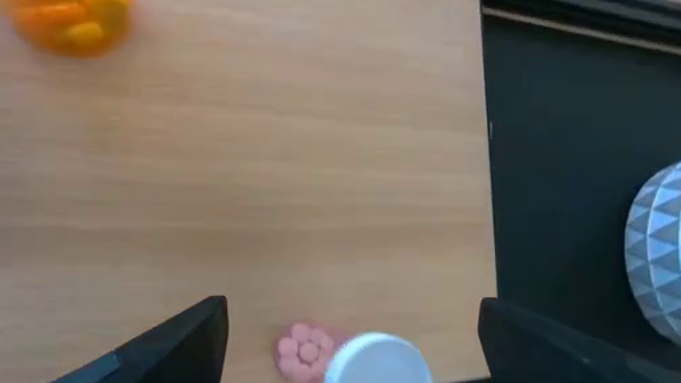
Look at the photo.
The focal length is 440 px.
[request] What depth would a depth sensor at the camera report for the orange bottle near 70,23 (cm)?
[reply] 12.8 centimeters from the camera.
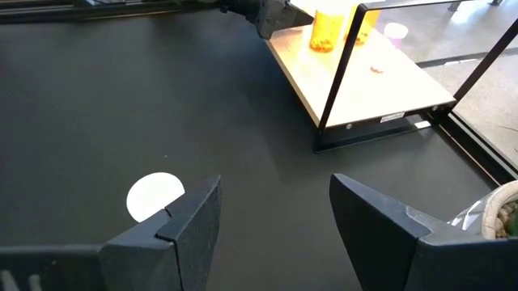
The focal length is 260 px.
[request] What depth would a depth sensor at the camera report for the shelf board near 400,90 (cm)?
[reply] 34.2 centimeters from the camera.
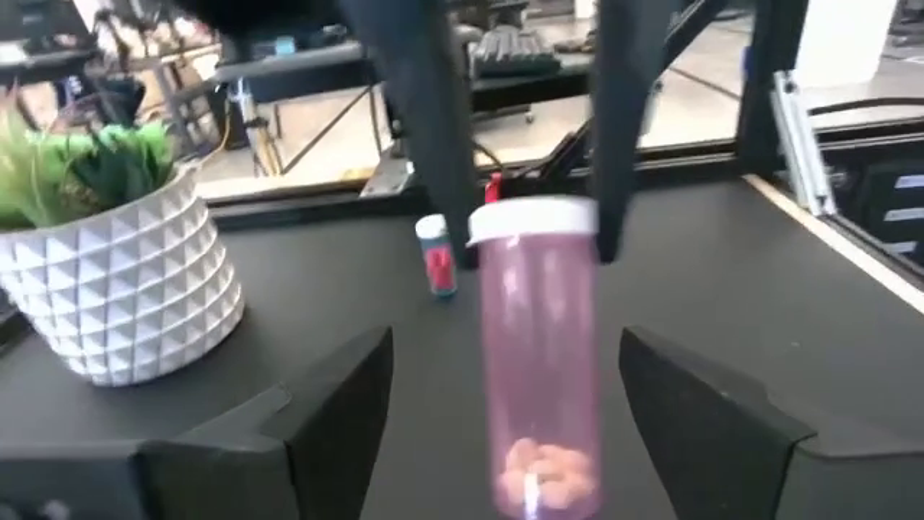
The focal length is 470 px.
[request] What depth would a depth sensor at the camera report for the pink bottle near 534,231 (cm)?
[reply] 9.3 centimeters from the camera.
